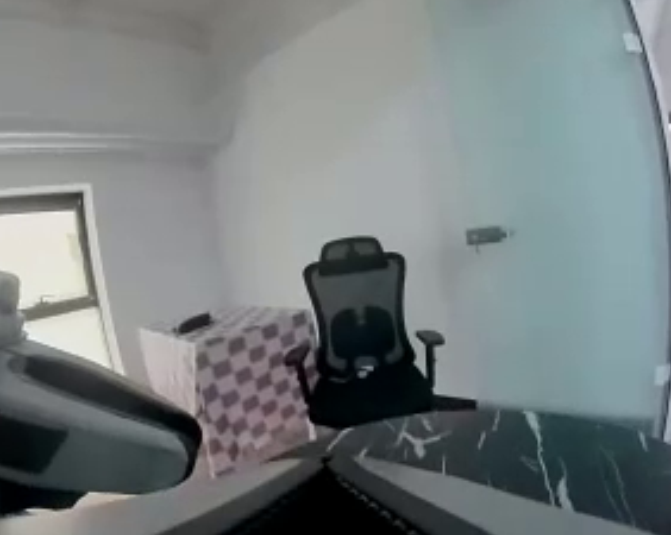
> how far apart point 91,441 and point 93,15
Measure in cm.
359.1 centimetres.
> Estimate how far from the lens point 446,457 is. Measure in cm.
53.0 centimetres.
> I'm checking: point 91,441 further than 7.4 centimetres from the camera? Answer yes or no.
Yes.
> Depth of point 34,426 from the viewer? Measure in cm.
10.2 centimetres.
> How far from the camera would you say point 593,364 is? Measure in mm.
1430 millimetres.
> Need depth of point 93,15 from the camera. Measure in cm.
228.6 centimetres.
